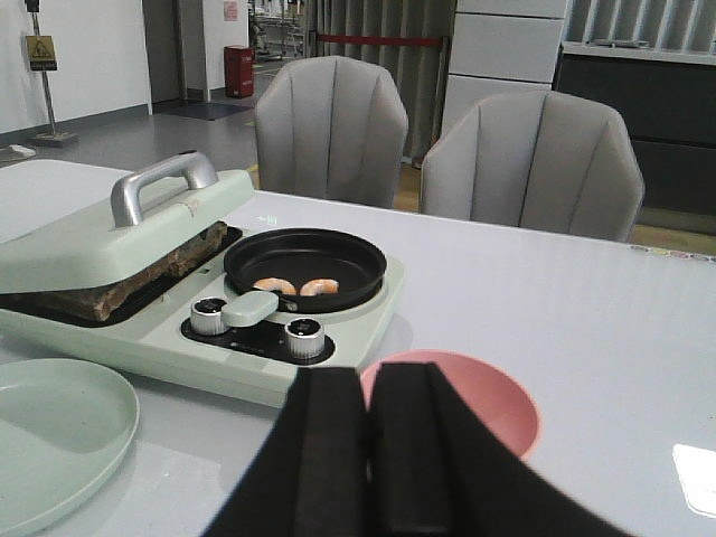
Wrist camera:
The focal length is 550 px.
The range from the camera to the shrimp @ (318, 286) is 53.6 cm.
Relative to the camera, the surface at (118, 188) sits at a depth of 46.4 cm.
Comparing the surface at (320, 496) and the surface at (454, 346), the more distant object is the surface at (454, 346).
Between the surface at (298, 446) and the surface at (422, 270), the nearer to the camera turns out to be the surface at (298, 446).
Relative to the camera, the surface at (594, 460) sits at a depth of 43.8 cm.
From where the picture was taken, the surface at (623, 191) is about 115.1 cm away.
